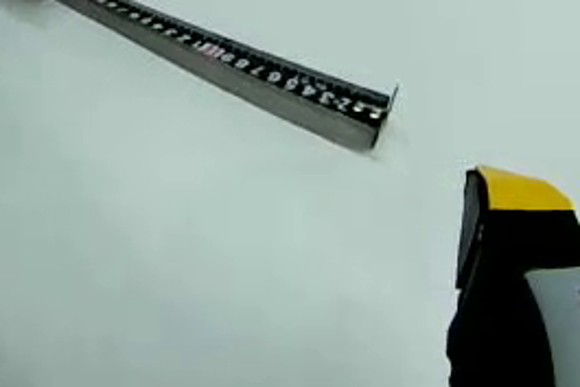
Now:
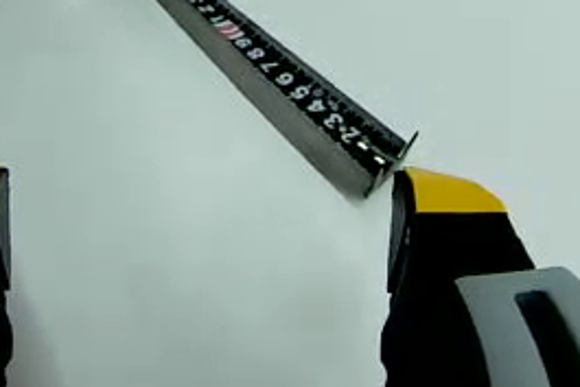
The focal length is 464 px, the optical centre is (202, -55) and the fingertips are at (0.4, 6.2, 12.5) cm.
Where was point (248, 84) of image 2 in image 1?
[242, 89]
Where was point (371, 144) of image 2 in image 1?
[365, 105]
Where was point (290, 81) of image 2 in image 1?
[279, 78]
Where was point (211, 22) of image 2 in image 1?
[193, 48]
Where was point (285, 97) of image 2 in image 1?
[281, 91]
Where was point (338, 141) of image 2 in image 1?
[337, 111]
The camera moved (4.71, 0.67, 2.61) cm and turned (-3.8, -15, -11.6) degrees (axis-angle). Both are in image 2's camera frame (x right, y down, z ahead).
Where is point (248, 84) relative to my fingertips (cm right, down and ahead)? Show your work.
Match in image 1: (242, 89)
Lens distortion: small
With the camera's turn undone = (242, 89) rotated by (3.8, 15, 11.6) degrees = (339, 80)
Disparity in x = 339 - 248 = 91 px
Pixels from centre = 339 - 202 = 137 px
Depth = (focal length * move right - pixels from centre * move ahead) / disparity = (464 * 4.71 - 137 * 2.61) / 91 = (2185.44 - 357.57) / 91 = 1827.87 / 91 = 20.1 cm
Right of the camera: about 2.0 cm
Down from the camera: about 6.2 cm
From the fingertips = (right, down, depth) - fingertips = (2.0, 6.2, 20.1) - (0.4, 6.2, 12.5) = (1.6, 0.0, 7.6) cm
If I closed now, would that point be between the fingertips? no
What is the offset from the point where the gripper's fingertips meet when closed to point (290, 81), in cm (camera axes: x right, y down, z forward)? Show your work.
Match in image 1: (279, 78)
Lens distortion: small
With the camera's turn undone = (279, 78) rotated by (3.8, 15, 11.6) degrees = (381, 80)
Disparity in x = 381 - 290 = 91 px
Pixels from centre = 381 - 202 = 179 px
Depth = (focal length * move right - pixels from centre * move ahead) / disparity = (464 * 4.71 - 179 * 2.61) / 91 = (2185.44 - 467.19) / 91 = 1718.25 / 91 = 18.9 cm
Right of the camera: about 3.7 cm
Down from the camera: about 5.8 cm
From the fingertips = (right, down, depth) - fingertips = (3.7, 5.8, 18.9) - (0.4, 6.2, 12.5) = (3.3, -0.4, 6.4) cm
If I closed now, would that point be between the fingertips? no
